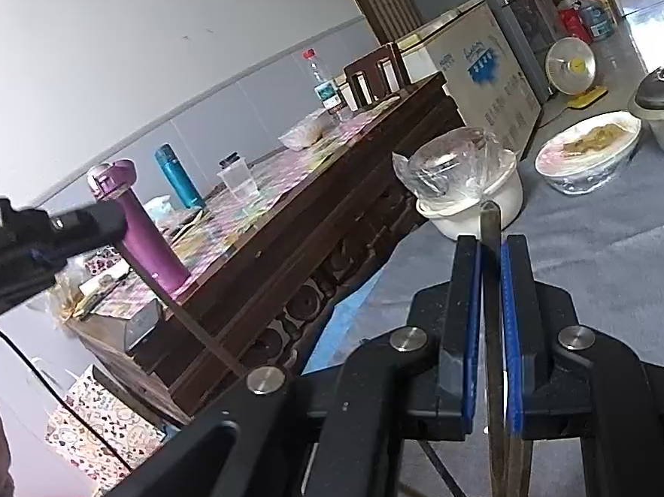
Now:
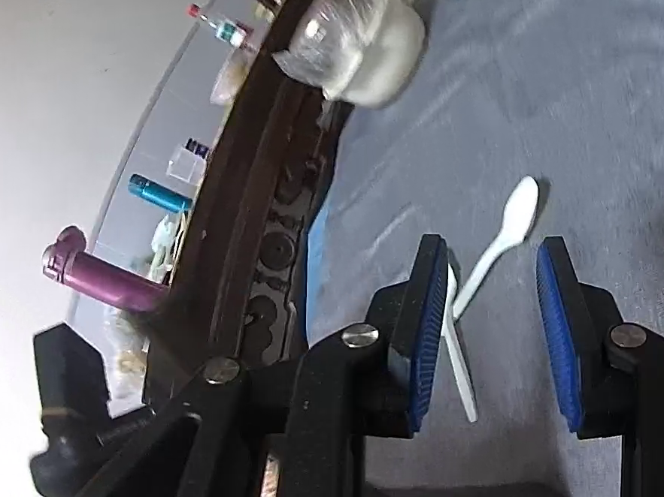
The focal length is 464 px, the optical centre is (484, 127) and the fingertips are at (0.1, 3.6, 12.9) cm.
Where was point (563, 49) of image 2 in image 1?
[656, 276]
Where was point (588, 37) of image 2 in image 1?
out of view
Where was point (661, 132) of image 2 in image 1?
out of view
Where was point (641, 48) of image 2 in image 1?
out of view
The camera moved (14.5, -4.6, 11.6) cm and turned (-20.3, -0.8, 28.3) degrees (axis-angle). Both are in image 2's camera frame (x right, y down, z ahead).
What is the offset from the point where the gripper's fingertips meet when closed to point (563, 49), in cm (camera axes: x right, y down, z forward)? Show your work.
Same point in image 1: (656, 276)
Lens distortion: too large to triangulate
Depth by eye ≈ 35.6 cm
Right of the camera ≈ 6.2 cm
Down from the camera ≈ -6.1 cm
Offset = (right, down, depth) - fingertips = (6.2, -6.1, 35.6) - (0.1, 3.6, 12.9) = (6.1, -9.7, 22.7) cm
Would the fingertips close on that exact spot? no
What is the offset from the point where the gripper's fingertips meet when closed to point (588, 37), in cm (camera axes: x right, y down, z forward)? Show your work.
Same point in image 1: out of view, so can't triangulate
Depth by eye ≈ 33.4 cm
Right of the camera ≈ 7.7 cm
Down from the camera ≈ -6.7 cm
Offset = (right, down, depth) - fingertips = (7.7, -6.7, 33.4) - (0.1, 3.6, 12.9) = (7.6, -10.3, 20.5) cm
Would the fingertips close on that exact spot? no
